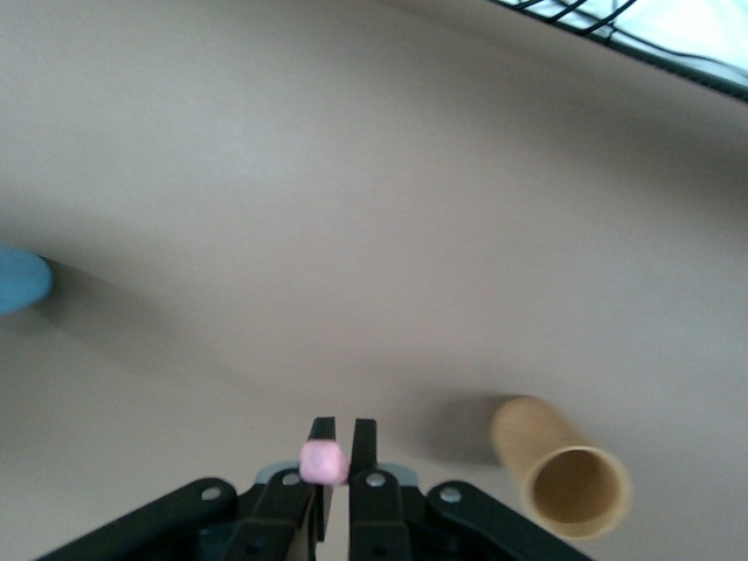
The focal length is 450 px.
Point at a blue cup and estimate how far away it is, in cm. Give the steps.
Location: (18, 282)
Edge pixels: (27, 250), (27, 306)
Size in pixels = 306 − 250 = 56 px
Real size ≈ 5.8 cm
Distance from the camera = focal length × real size / size in pixels = 450 × 5.8 / 56 = 46.6 cm
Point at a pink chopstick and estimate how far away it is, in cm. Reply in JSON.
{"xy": [324, 462], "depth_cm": 12.5}
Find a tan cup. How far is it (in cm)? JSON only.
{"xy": [563, 480], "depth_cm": 43.4}
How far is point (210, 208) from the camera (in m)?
0.47
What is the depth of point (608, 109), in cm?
45.5
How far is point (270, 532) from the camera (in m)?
0.09
